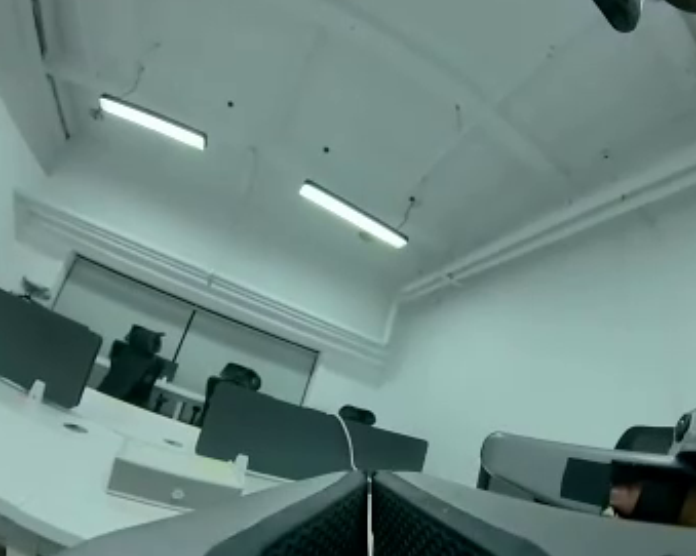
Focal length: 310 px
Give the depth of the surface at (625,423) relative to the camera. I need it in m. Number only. 1.45
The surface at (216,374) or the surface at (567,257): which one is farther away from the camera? surface at (216,374)
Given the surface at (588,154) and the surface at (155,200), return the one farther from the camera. surface at (155,200)
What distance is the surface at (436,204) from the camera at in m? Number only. 3.31
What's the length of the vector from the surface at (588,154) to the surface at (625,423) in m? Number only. 2.14
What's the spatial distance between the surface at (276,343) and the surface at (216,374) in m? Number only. 0.87
